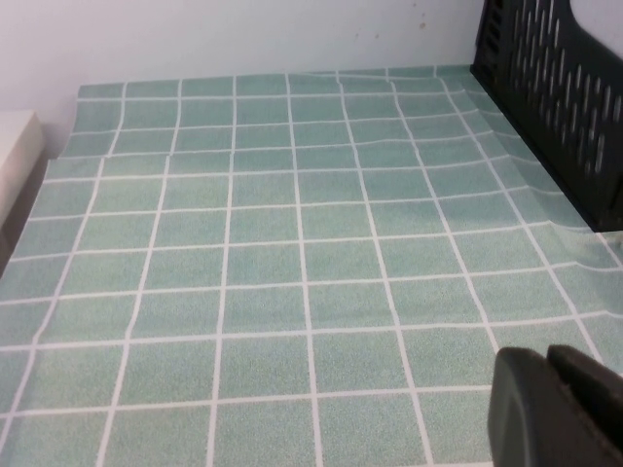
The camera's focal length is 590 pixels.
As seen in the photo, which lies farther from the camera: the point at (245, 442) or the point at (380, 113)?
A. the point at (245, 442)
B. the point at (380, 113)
B. the point at (380, 113)
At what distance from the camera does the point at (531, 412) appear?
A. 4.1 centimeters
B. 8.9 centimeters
B. 8.9 centimeters
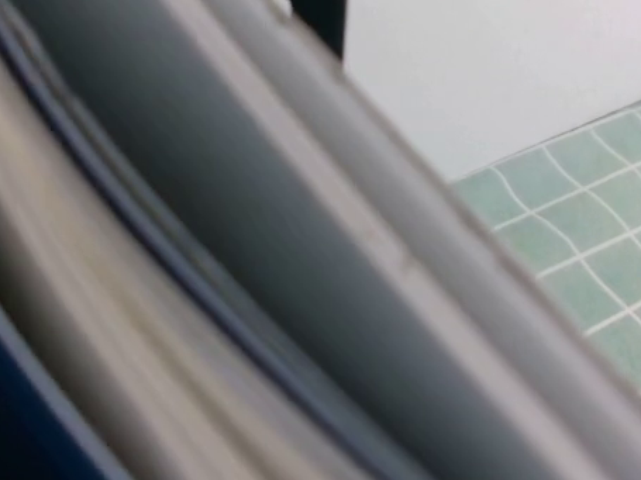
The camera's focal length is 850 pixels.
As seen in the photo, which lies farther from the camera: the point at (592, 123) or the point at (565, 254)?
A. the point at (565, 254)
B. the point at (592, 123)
B. the point at (592, 123)
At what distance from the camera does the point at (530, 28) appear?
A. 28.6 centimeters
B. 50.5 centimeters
B. 50.5 centimeters
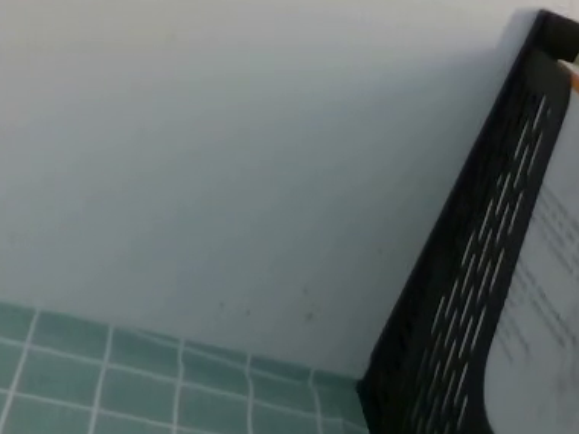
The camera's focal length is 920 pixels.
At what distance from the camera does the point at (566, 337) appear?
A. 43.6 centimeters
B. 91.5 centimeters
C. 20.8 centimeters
A. 43.6 centimeters
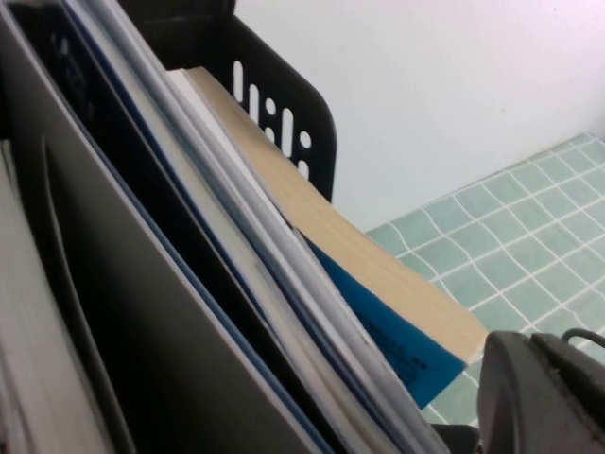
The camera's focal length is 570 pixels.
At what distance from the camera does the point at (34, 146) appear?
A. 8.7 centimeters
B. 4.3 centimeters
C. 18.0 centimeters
C. 18.0 centimeters
